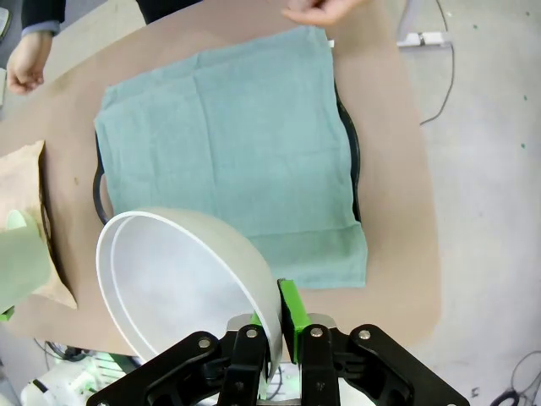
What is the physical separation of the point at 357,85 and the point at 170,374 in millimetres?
396

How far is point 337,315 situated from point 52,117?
660 millimetres

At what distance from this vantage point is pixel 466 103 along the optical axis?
946 millimetres

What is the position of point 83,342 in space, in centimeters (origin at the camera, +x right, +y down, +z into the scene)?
(-43.1, 29.9, 55.2)

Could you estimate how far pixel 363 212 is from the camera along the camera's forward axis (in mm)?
397

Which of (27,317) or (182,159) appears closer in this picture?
(182,159)

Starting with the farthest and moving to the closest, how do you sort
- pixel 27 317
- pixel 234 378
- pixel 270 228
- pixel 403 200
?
pixel 27 317 → pixel 270 228 → pixel 403 200 → pixel 234 378

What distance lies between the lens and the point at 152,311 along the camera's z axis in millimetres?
179

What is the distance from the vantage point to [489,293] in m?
0.999

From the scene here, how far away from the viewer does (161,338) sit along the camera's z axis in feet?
0.588

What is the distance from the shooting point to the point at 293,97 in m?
0.395

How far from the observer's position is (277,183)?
0.412 m

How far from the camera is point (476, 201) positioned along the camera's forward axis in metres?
0.985

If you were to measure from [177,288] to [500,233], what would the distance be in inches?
48.33

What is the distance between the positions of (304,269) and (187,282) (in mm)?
260

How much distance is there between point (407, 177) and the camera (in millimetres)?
380

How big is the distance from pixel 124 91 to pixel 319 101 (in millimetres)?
329

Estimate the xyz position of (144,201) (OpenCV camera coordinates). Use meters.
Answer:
(-0.209, -0.013, 0.462)

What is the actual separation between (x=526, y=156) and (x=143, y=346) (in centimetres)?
133.6

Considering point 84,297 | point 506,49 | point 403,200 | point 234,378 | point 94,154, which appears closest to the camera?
point 234,378

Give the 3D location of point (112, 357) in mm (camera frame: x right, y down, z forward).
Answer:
(-445, 405, 696)

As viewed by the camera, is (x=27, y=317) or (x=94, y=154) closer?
(x=94, y=154)

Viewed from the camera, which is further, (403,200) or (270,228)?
(270,228)
